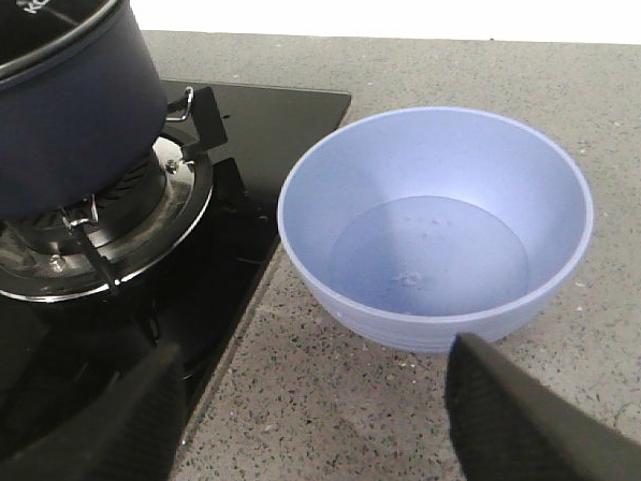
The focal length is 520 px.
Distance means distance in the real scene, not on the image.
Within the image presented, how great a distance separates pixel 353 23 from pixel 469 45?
0.114m

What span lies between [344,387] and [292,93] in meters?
0.279

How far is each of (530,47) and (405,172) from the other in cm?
23.5

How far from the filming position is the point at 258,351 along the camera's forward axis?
296 mm

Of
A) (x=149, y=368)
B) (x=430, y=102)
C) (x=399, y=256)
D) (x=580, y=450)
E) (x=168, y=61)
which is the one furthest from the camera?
(x=168, y=61)

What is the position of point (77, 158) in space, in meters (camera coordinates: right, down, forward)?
(-0.129, -0.044, 0.280)

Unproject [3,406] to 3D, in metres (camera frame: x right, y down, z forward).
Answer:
(-0.172, 0.090, 0.289)

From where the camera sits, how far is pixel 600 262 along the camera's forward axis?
30.4 cm

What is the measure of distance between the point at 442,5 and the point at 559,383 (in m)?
0.353

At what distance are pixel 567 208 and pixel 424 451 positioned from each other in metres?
0.132

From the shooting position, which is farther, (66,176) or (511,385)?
(66,176)

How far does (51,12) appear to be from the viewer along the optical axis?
0.262 metres

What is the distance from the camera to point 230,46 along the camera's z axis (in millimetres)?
543

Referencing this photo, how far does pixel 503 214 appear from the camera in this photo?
0.291m

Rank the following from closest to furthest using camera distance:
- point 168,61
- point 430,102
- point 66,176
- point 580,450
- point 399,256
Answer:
1. point 580,450
2. point 66,176
3. point 399,256
4. point 430,102
5. point 168,61

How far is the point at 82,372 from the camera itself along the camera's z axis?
0.298 meters

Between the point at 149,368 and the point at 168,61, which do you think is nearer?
the point at 149,368

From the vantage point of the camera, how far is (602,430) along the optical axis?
0.076 m

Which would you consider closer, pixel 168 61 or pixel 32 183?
pixel 32 183

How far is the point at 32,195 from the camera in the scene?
280 mm

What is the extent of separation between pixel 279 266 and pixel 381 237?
68mm

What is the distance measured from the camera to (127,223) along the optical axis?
1.138 feet

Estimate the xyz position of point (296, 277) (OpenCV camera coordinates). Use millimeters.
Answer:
(-15, 23, 328)
